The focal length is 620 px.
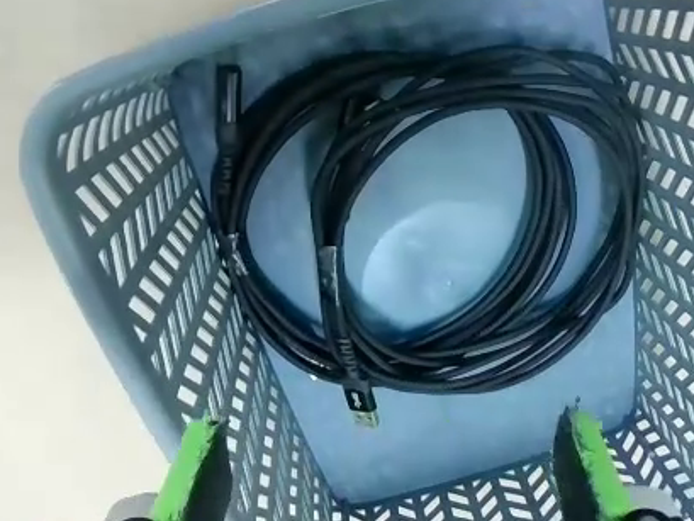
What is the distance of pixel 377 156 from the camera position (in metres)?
0.246

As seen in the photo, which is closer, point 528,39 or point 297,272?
point 528,39

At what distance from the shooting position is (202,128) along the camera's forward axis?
0.258m

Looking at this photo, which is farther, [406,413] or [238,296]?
[406,413]

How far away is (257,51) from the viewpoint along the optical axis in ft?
0.810

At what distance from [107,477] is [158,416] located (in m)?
0.215

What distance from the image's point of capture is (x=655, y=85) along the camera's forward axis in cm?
22.5

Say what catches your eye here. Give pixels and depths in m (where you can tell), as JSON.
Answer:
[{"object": "thin black coiled cable", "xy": [416, 229]}, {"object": "blue-grey plastic lattice basket", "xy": [688, 179], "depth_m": 0.224}]

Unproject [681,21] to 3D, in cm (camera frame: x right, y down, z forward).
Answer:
(12.1, -8.9, 19.1)

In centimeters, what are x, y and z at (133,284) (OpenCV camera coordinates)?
(-6.5, 0.7, 18.0)

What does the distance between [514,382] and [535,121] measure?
0.446 ft

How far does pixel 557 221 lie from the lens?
0.281m

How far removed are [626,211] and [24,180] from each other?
0.244 meters

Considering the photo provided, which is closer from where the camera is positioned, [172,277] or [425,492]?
[172,277]

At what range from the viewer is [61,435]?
1.095ft

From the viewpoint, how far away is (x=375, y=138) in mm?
246

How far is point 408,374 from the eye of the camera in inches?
12.19
